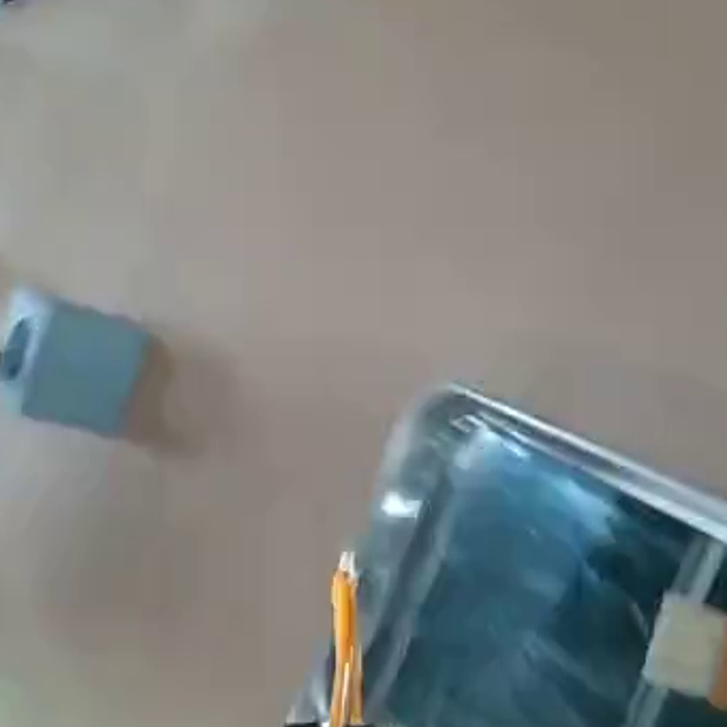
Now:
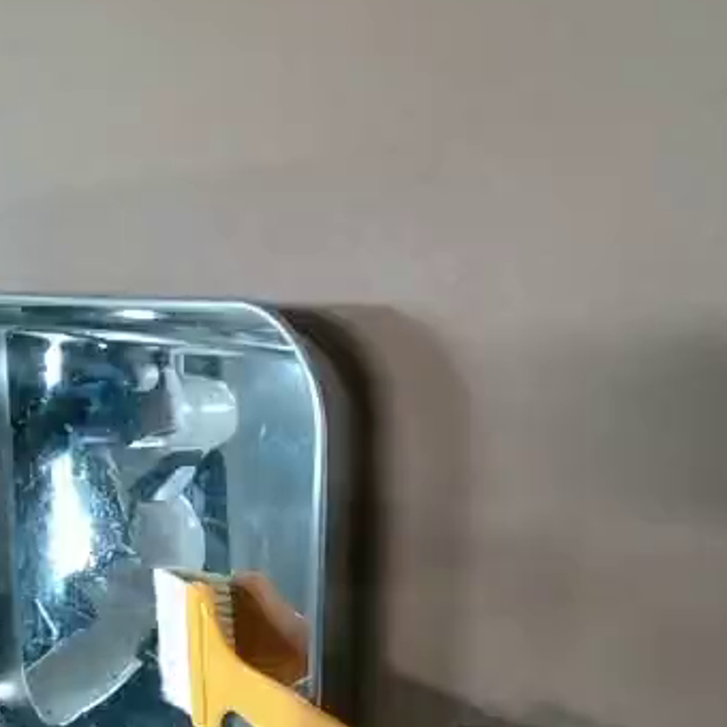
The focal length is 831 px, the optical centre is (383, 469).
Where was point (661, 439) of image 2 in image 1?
out of view
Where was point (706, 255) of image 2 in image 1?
out of view
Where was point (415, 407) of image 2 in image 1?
out of view
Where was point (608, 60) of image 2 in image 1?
out of view
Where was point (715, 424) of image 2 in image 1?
out of view
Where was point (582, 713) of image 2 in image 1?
out of view
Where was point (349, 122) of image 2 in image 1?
out of view
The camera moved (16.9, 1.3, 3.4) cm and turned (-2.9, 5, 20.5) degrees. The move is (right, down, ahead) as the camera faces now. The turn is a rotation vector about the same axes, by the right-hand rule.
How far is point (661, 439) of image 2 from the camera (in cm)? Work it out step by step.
In image 1: out of view, so can't triangulate
Depth ≈ 14.5 cm
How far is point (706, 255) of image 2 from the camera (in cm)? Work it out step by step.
In image 1: out of view, so can't triangulate
Depth ≈ 13.6 cm
